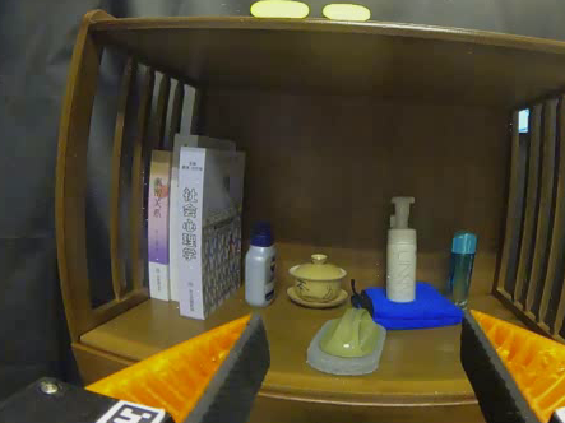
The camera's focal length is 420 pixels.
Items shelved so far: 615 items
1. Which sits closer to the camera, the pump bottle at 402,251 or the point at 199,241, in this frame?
The point at 199,241
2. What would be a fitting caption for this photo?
A gripper faces a wooden shelf holding books, bottles and a lidded cup.
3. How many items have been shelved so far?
615 items
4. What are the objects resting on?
A wooden shelf
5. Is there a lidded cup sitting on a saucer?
Yes, a lidded cup sits on a saucer.
